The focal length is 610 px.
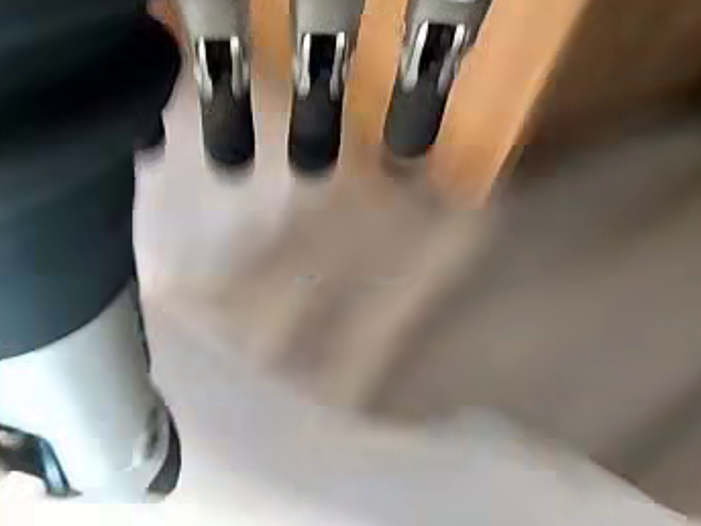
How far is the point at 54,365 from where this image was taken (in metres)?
0.075

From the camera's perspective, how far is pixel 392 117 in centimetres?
15.6

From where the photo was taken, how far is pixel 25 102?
1.84 inches

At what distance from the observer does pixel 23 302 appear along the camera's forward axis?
6.3 centimetres

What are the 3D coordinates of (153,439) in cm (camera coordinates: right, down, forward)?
(-3.5, 3.1, 10.5)

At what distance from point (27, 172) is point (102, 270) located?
20 mm

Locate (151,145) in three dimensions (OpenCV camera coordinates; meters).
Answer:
(-0.023, -0.013, 0.068)

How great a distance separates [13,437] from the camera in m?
0.088

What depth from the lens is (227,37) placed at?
0.436 ft

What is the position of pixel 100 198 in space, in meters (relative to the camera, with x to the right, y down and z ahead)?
(-0.025, -0.006, 0.058)

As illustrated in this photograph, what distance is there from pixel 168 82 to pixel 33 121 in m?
0.014

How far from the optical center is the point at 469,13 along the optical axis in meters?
0.127

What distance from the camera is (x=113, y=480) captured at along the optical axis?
0.337ft

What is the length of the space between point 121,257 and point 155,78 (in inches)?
0.95

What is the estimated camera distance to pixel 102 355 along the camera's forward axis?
7.9 centimetres
